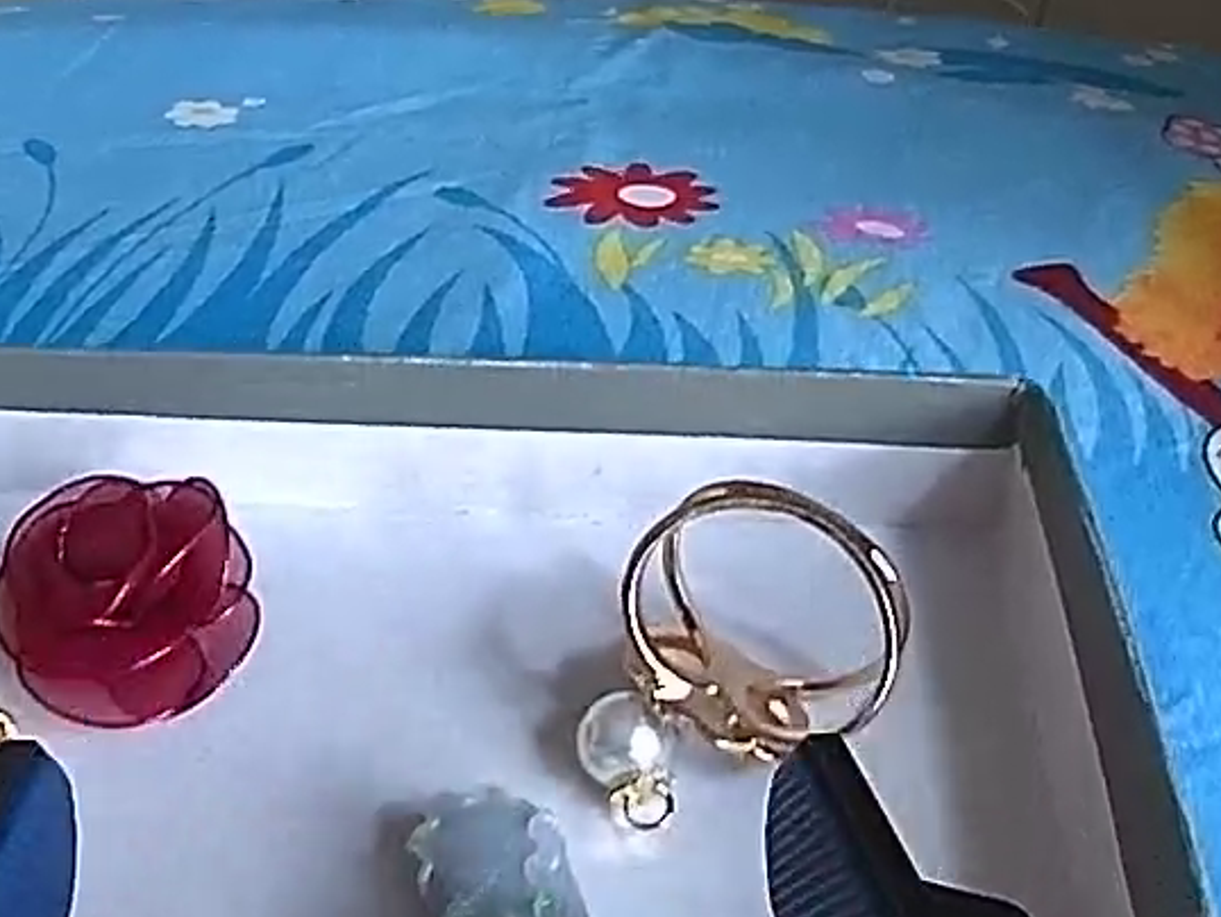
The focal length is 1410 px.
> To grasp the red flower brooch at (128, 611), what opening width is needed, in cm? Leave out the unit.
4.1
